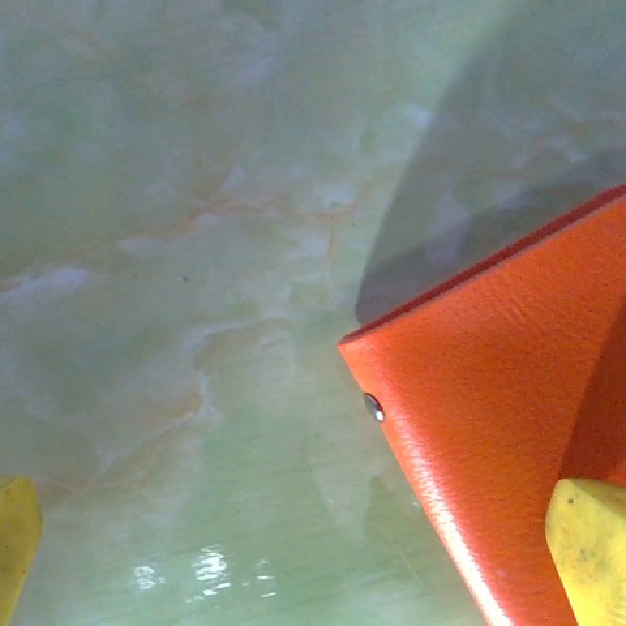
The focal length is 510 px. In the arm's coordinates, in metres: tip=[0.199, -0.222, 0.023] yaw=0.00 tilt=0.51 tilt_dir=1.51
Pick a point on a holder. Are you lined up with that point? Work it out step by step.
Holder: pixel (547, 393)
Going straight down, the gripper lands at: (289, 455)
Offset right in the picture ~ 0.046 m
Offset up in the picture ~ 0.016 m
Picture right, in the arm's axes = (cos(yaw), sin(yaw)) = (cos(0.00), sin(0.00)) = (1.000, 0.000)
Picture up, in the arm's axes = (-sin(yaw), cos(yaw)) = (0.000, 1.000)
Move = offset right * picture right + offset up * picture up = 0.046 * (1.000, 0.000) + 0.016 * (0.000, 1.000) = (0.046, 0.016) m
Target = tip + move = (0.199, -0.222) + (0.046, 0.016) = (0.245, -0.206) m
Distance to move = sqrt(0.046**2 + 0.016**2) = 0.049 m
Lined up (within 0.02 m)? 0.049 >= 0.02, so no
